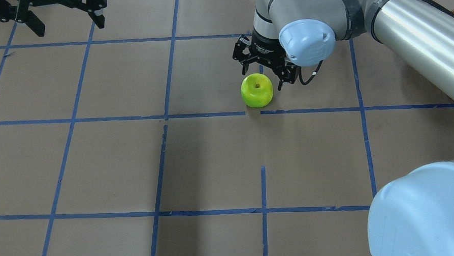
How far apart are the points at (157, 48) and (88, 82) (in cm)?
20.4
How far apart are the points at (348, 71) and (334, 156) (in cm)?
23.5
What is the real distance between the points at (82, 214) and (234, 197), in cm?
34.5
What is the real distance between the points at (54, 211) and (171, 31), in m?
0.54
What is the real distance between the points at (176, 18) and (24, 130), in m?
0.50
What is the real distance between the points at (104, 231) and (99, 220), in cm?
3.1
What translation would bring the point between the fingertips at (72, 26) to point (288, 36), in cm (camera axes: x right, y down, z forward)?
32.5, 1.7, -0.6
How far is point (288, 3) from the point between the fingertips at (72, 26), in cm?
32.9
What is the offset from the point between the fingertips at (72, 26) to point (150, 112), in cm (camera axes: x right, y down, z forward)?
0.9, 12.2, 36.8
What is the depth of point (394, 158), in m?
0.82
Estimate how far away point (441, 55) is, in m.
0.40
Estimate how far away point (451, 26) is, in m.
0.41
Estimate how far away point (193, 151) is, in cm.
85.3
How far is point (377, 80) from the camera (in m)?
0.91
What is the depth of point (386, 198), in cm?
25.9
